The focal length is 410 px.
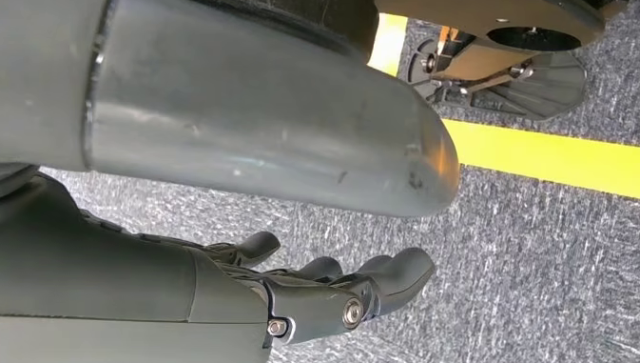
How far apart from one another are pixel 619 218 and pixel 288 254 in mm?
459

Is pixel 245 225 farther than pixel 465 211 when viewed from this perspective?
Yes

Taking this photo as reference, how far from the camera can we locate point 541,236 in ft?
1.60

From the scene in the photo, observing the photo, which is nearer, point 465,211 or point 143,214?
point 465,211

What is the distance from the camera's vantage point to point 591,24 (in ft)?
0.55

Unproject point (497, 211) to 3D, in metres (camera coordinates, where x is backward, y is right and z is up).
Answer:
(-0.513, 0.222, -0.038)

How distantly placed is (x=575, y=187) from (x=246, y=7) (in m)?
0.48

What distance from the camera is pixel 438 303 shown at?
55.9 cm

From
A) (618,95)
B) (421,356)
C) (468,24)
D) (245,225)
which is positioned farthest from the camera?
(245,225)

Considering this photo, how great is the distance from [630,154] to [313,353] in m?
0.52

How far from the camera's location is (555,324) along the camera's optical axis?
0.48 metres

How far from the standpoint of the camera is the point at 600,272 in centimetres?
45.7

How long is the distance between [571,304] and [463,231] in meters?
0.14

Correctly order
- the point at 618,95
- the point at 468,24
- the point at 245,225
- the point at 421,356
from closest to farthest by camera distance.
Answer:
1. the point at 468,24
2. the point at 618,95
3. the point at 421,356
4. the point at 245,225

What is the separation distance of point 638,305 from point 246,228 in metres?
0.56

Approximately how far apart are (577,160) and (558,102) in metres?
0.07

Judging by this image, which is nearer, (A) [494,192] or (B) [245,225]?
(A) [494,192]

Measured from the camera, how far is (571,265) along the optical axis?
0.47m

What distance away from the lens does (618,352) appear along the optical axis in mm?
453

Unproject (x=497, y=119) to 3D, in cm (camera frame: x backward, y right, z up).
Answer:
(-51.2, 22.3, 7.8)

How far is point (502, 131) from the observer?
0.51 metres

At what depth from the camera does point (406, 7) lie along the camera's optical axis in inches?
7.04

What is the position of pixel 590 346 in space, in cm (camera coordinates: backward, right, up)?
(-46.6, 30.6, -18.6)
